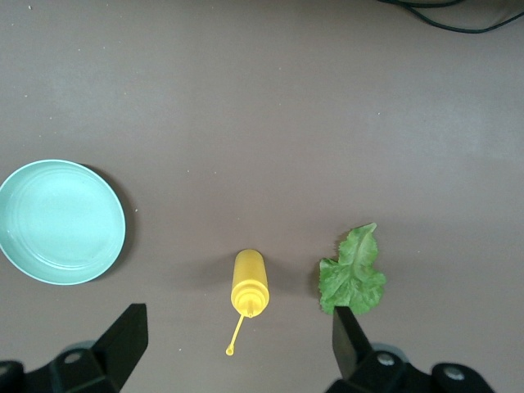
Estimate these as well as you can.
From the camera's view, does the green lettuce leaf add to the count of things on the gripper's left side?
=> no
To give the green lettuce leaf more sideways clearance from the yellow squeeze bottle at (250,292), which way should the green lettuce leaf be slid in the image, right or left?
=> right
